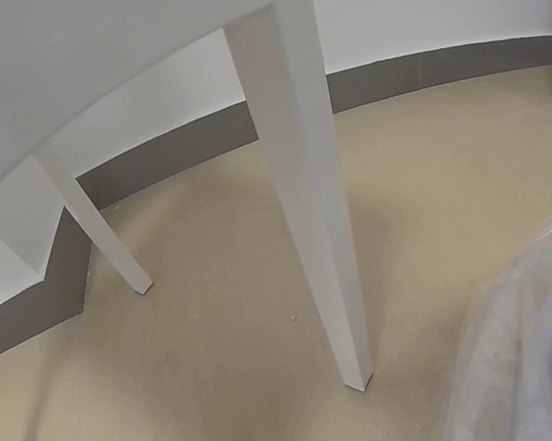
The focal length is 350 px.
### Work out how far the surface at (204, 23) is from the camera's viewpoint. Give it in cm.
9.1 centimeters

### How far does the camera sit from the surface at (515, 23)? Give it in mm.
714 millimeters

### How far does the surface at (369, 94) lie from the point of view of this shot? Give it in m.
0.773 meters

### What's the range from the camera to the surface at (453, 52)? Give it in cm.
74.4 centimeters

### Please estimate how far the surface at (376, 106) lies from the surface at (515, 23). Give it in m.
0.449 meters

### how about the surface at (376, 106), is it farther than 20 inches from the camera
yep

